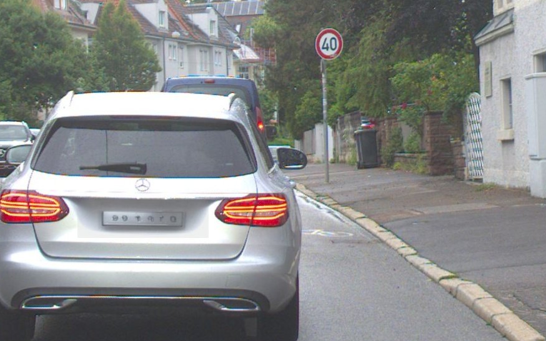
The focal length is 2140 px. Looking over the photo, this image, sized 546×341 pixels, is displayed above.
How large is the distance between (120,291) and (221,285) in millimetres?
531

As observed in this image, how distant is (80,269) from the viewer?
11.2 m

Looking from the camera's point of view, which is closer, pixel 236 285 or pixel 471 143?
pixel 236 285

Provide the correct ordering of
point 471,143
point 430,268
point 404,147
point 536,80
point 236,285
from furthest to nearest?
1. point 404,147
2. point 471,143
3. point 536,80
4. point 430,268
5. point 236,285

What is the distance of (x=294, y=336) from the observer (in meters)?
11.4

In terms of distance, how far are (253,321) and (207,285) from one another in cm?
34

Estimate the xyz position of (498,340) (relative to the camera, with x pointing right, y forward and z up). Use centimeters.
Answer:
(136, 1294, -102)

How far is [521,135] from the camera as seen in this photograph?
29144mm

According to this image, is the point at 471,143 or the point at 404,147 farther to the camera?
the point at 404,147

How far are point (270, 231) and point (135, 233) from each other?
708mm

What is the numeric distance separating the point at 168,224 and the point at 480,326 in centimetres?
296

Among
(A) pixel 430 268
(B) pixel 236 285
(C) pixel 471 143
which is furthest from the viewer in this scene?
(C) pixel 471 143

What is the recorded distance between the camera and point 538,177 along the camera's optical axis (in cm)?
2826

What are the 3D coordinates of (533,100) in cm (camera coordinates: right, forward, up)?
(345, 2822, 92)

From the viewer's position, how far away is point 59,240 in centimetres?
1130

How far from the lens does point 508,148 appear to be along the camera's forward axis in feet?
101

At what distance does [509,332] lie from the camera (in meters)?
13.1

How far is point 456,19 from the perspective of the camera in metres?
33.7

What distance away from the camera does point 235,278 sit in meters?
11.3

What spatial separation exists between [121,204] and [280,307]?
3.26 feet

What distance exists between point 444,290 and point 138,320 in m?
4.84

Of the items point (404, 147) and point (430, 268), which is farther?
point (404, 147)

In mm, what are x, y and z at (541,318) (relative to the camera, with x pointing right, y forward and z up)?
(1678, 13356, -921)
